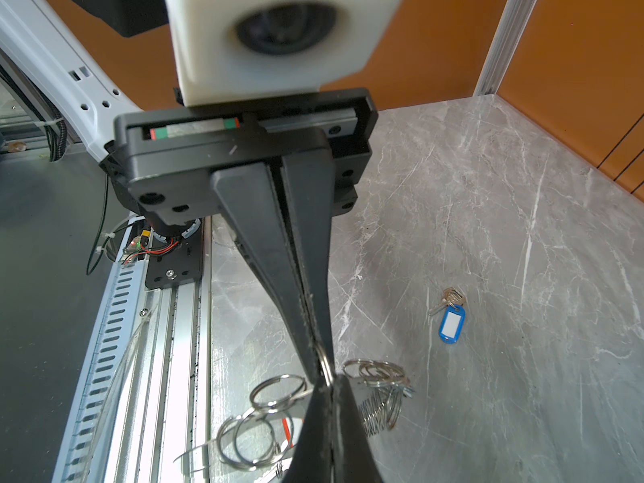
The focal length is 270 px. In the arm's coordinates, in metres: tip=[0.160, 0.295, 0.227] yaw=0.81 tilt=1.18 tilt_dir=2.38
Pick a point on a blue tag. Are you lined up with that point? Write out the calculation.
Blue tag: at (452, 323)
Where the gripper would land if lowered straight down: (328, 449)
Error right in the picture ≈ 0.150 m
Error up in the picture ≈ 0.112 m
Picture right, in the arm's axes = (cos(yaw), sin(yaw)) = (cos(0.81), sin(0.81)) = (0.689, 0.724)
Picture up, in the arm's axes = (-sin(yaw), cos(yaw)) = (-0.724, 0.689)
Move = error right × picture right + error up × picture up = 0.150 × (0.689, 0.724) + 0.112 × (-0.724, 0.689) = (0.022, 0.186) m
Target = tip + move = (0.160, 0.295) + (0.022, 0.186) = (0.182, 0.481) m
Length of the move = √(0.022² + 0.186²) = 0.187 m
Lined up (within 0.02 m)? 0.187 ≥ 0.02, so no
